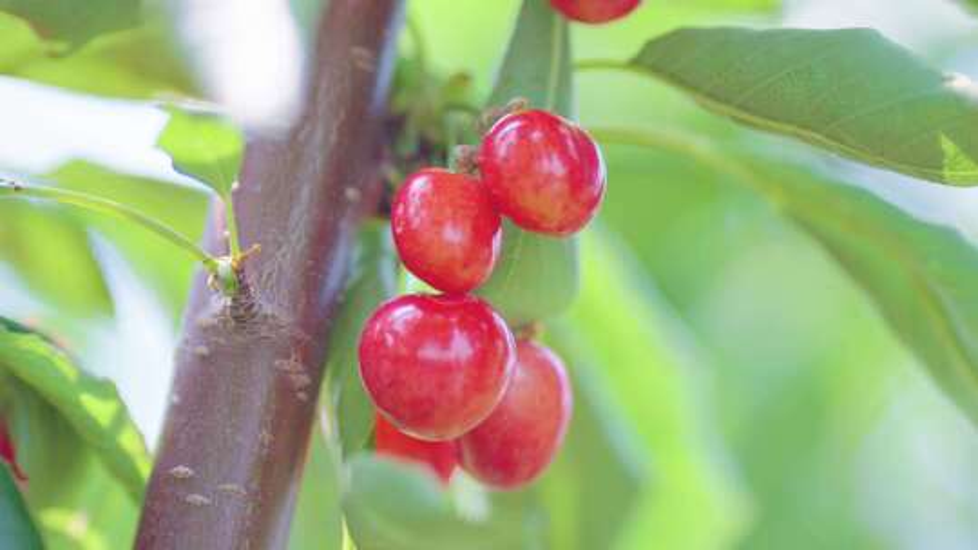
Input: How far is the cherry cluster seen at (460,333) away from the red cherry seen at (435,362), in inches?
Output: around 0.2 inches
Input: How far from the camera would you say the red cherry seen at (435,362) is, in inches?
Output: around 13.0 inches
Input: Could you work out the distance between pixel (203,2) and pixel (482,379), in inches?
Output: around 3.5 inches
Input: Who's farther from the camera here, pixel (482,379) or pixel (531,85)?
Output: pixel (531,85)
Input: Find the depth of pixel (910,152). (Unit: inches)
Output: around 14.1 inches
